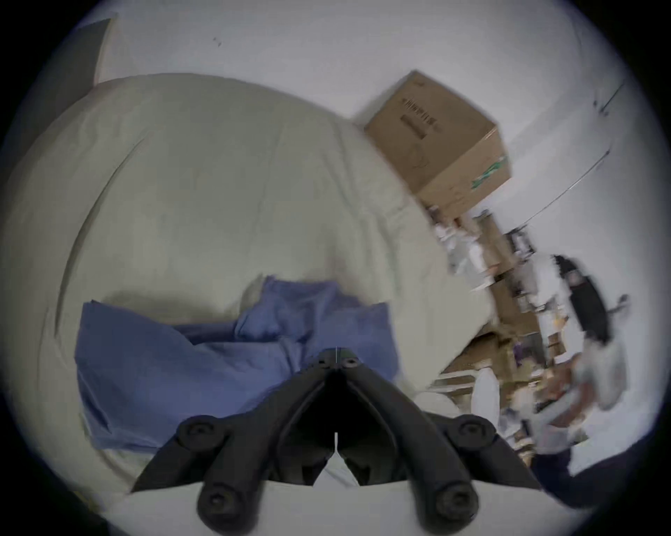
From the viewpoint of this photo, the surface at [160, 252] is 6.7 in away.
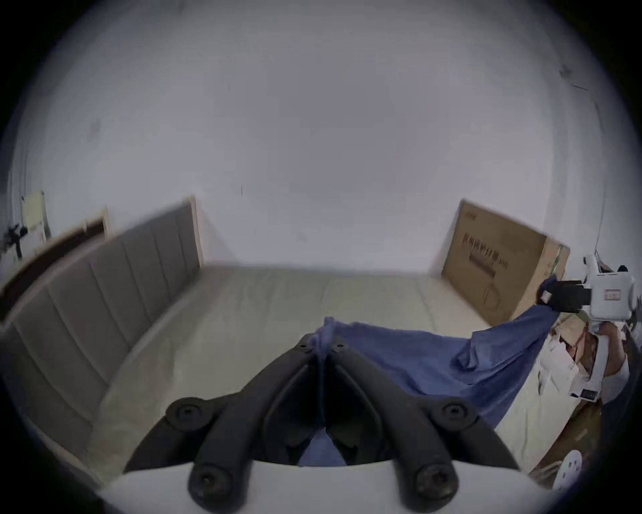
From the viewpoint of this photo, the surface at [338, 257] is 40.8 in away.
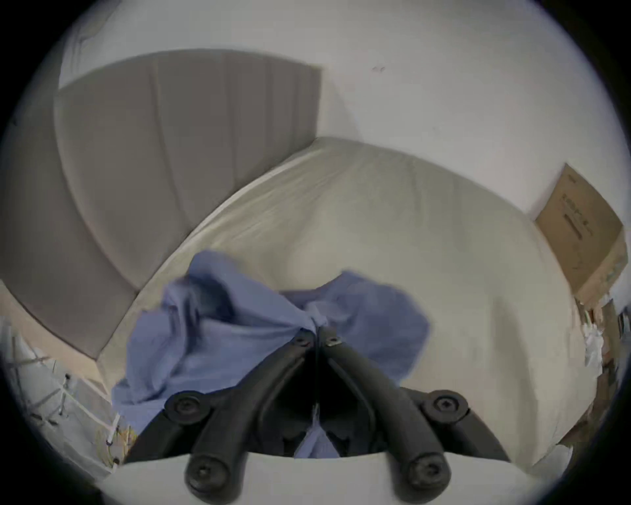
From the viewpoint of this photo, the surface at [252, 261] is 11.3 in away.
